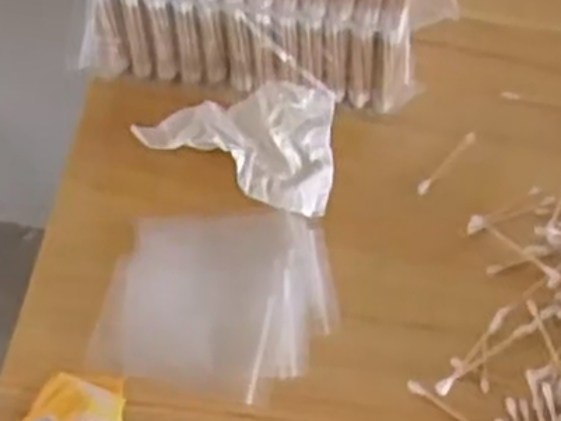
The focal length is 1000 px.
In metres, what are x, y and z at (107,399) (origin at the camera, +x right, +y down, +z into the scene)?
(-0.097, 0.105, 0.551)

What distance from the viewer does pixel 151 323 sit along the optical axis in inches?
23.03

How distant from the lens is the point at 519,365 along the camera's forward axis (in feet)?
1.97

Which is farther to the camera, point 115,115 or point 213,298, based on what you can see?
point 115,115

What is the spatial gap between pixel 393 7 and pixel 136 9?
17.2cm

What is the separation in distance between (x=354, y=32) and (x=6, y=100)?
1.04m

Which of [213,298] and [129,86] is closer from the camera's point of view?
[213,298]

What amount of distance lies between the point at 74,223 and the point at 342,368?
19.5 centimetres

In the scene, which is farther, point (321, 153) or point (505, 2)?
point (505, 2)

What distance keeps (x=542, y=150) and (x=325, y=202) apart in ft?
0.58

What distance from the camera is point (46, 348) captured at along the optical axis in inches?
22.59

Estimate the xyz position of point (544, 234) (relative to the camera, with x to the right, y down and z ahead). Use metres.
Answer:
(0.171, 0.016, 0.657)

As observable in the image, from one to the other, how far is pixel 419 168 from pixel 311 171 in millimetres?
87

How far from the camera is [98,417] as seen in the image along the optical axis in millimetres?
543

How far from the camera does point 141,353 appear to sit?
22.56 inches

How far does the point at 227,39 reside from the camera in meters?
0.70

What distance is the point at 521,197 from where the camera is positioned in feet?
2.28

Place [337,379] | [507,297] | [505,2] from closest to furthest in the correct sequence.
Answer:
[337,379] → [507,297] → [505,2]

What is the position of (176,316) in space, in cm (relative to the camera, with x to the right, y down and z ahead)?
(-6.2, 6.3, 59.0)

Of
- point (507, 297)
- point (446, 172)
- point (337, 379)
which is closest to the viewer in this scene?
point (337, 379)

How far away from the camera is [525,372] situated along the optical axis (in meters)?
0.60

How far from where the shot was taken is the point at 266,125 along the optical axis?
0.67 m

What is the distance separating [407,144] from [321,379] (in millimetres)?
214
